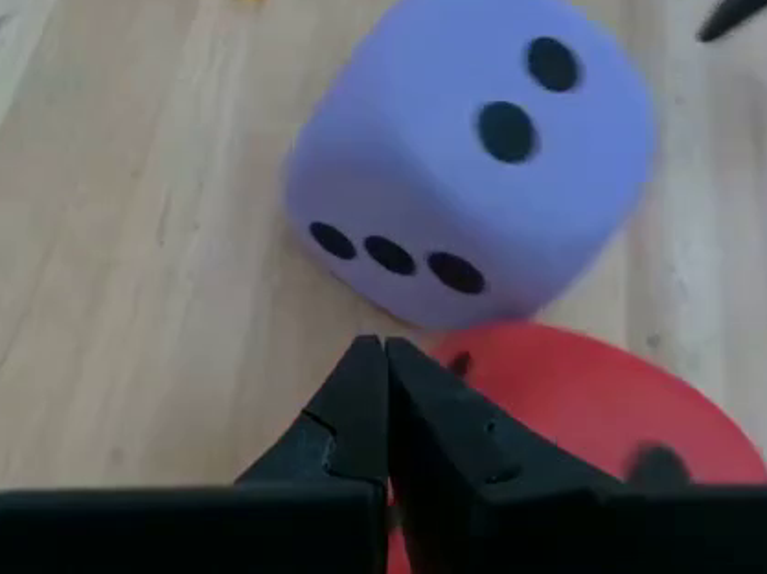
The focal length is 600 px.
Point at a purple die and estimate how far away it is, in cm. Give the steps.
Location: (466, 164)
Endpoints: (351, 59), (596, 252)
Apparent span = sqrt((596 - 351)**2 + (252 - 59)**2) = 312 px
Physical span ~ 7.4 cm
Depth = focal length * physical span / apparent span = 600 * 7.4 / 312 = 14.2 cm
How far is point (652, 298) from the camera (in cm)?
23.3
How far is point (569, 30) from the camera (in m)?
0.153
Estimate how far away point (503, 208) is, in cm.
13.3
